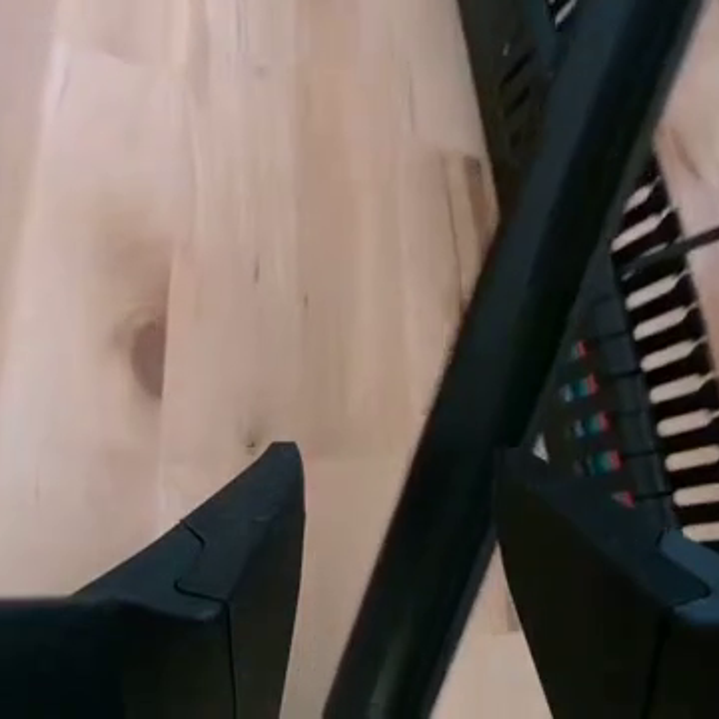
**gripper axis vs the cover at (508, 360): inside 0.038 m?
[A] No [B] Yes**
[B]

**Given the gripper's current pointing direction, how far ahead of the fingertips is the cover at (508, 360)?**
0.7 cm

